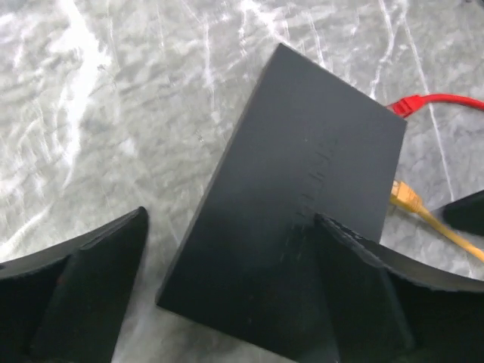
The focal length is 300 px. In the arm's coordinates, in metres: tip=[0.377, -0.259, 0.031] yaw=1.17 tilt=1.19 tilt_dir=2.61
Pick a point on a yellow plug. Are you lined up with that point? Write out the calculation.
Yellow plug: pixel (404, 197)
Spot straight below the gripper: (229, 218)
Gap right in the image: about 0.117 m
Gap up in the image: about 0.021 m
Image right, in the arm's axes = (cos(yaw), sin(yaw)) = (cos(1.17), sin(1.17)) = (0.390, 0.921)
Image up, in the arm's axes = (-sin(yaw), cos(yaw)) = (-0.921, 0.390)
Move = gap right * image right + gap up * image up = 0.117 * (0.390, 0.921) + 0.021 * (-0.921, 0.390) = (0.026, 0.116) m
Goal = tip + move = (0.377, -0.259) + (0.026, 0.116) = (0.403, -0.143) m
Length of the move = sqrt(0.026^2 + 0.116^2) = 0.119 m
Lined up (within 0.02 m)? 0.119 >= 0.02, so no
